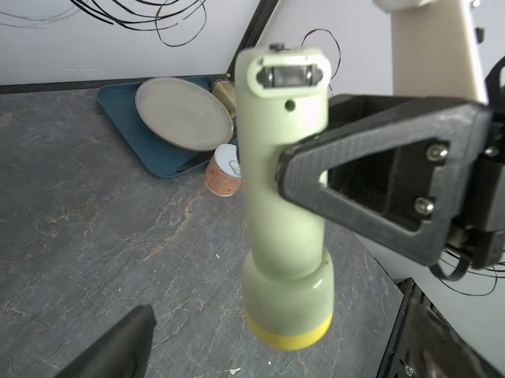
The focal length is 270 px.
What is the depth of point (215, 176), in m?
0.501
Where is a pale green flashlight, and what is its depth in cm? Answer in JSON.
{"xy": [281, 80], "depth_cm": 9.0}
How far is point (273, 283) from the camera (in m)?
0.116
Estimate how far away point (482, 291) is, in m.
0.597
